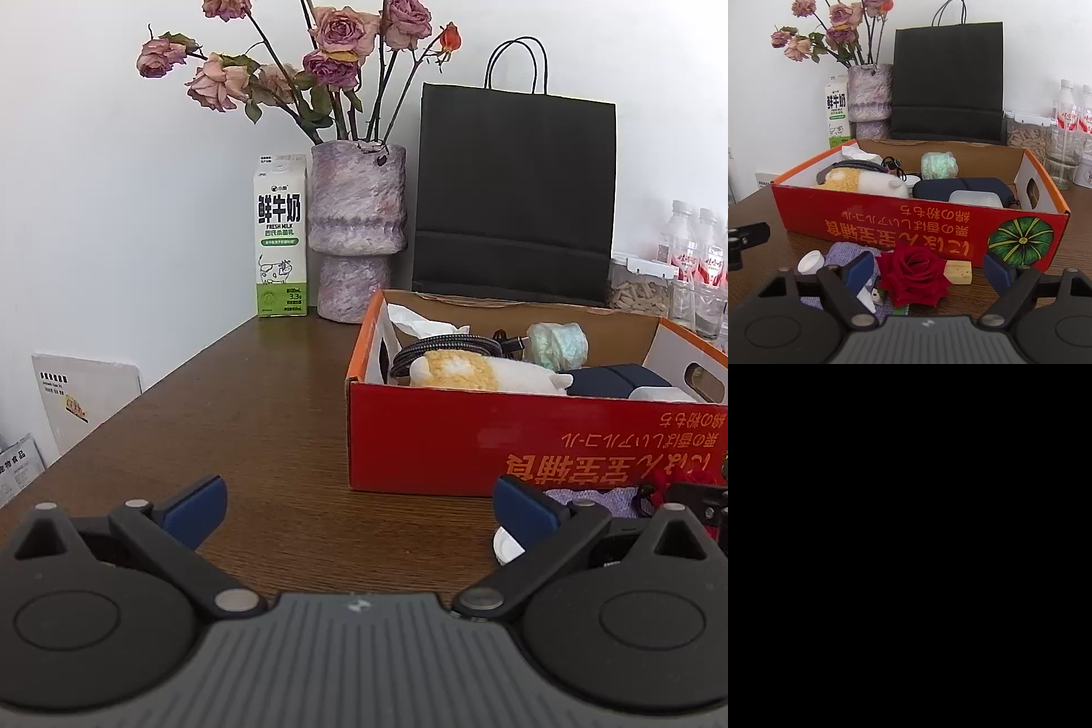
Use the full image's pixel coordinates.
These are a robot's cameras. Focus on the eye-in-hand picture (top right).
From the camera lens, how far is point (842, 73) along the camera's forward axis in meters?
0.65

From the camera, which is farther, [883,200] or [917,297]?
[883,200]

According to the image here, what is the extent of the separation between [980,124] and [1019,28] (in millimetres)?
304

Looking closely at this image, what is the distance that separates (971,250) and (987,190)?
0.12 meters

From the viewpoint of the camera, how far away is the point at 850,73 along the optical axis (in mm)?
506

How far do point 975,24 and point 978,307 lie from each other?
1.629 feet

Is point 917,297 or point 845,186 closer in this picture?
point 917,297

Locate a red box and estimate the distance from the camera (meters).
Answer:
(899, 223), 0.198 meters

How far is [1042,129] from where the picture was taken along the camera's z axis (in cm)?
39.2

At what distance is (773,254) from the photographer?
0.729 feet

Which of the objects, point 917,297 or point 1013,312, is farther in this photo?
point 917,297

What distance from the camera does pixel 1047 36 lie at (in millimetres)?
387

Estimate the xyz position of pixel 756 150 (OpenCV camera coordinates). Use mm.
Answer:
(-859, -196, 1006)

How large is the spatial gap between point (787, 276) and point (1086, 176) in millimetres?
512

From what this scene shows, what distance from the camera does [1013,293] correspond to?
0.06 m

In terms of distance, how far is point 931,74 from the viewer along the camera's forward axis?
451 mm

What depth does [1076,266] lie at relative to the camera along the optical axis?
0.18m

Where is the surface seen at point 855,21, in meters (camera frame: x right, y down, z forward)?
(-0.129, -0.360, 0.387)
